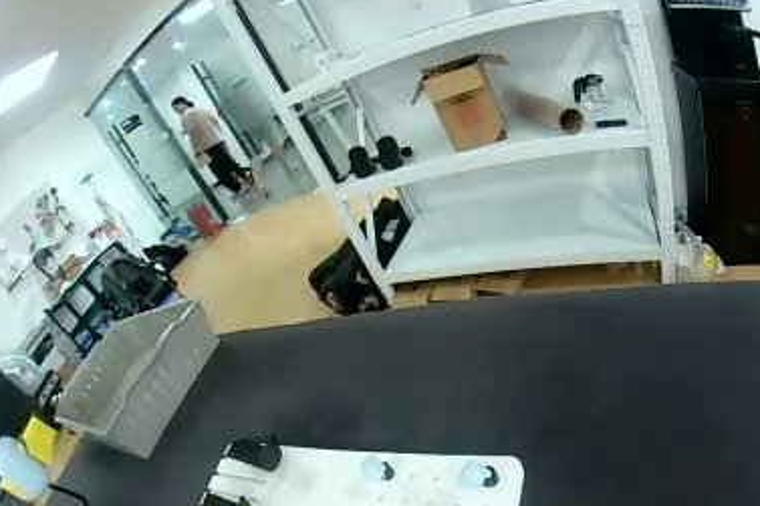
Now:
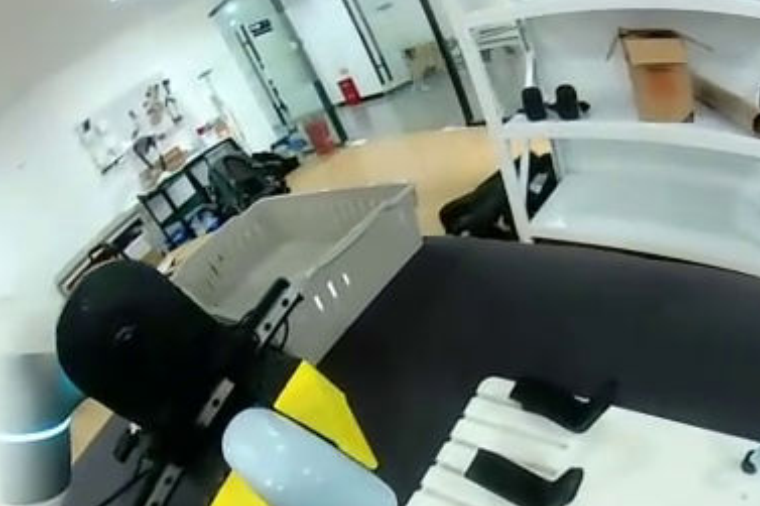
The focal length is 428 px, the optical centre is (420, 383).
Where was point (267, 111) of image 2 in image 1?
[150, 205]
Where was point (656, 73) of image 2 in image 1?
[462, 103]
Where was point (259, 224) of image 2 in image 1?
[117, 343]
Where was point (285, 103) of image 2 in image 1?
[164, 195]
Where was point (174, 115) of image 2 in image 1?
[65, 223]
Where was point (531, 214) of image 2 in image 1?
[385, 263]
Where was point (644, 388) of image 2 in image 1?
[326, 429]
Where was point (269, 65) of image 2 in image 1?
[143, 160]
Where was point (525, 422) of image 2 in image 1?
[248, 471]
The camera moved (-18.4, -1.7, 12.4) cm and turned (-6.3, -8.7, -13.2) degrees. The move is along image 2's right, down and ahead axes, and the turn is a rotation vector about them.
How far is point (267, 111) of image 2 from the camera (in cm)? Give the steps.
Same point in image 1: (150, 205)
Lens distortion: too large to triangulate
Depth by eye ≈ 370.2 cm
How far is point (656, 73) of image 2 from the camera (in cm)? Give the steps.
Same point in image 1: (462, 103)
Lens distortion: too large to triangulate
Depth by eye ≈ 81.8 cm
